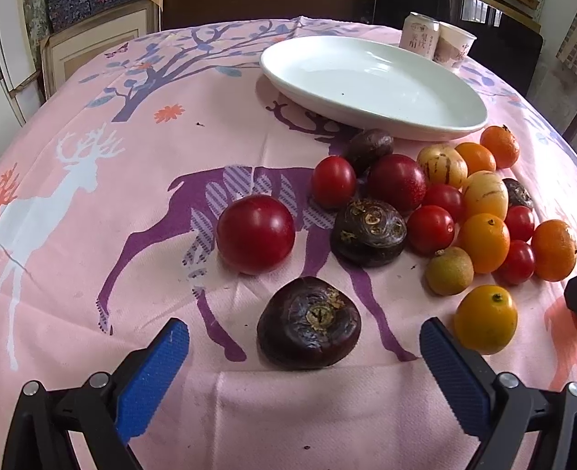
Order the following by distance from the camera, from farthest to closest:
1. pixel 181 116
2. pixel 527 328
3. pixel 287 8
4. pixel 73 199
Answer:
1. pixel 287 8
2. pixel 181 116
3. pixel 73 199
4. pixel 527 328

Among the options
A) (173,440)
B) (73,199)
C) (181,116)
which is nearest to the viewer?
(173,440)

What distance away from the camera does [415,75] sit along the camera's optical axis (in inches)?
12.34

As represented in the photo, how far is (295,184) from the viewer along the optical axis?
0.192 metres

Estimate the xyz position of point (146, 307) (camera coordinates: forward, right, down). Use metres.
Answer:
(0.137, -0.078, 0.039)

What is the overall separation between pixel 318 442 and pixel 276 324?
59 millimetres

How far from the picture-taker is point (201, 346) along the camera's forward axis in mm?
126

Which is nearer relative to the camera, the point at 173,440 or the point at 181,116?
the point at 173,440

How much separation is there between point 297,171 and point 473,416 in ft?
0.589

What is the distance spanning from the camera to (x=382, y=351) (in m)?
0.127

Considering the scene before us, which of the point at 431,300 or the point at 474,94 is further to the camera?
the point at 474,94

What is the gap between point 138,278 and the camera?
0.481 feet

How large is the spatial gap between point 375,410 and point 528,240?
17.6cm

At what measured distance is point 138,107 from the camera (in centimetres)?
25.9

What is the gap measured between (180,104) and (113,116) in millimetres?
82

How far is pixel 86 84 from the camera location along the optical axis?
31.9 centimetres

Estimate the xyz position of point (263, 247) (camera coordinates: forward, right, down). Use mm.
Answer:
(131, -12, 6)

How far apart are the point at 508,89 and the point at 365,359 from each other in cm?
54.3

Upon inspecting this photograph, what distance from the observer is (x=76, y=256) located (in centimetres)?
15.1

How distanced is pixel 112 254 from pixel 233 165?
0.349 feet

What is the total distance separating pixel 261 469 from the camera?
9.1 centimetres

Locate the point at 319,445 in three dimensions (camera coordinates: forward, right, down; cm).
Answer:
(9.9, 1.2, 9.3)
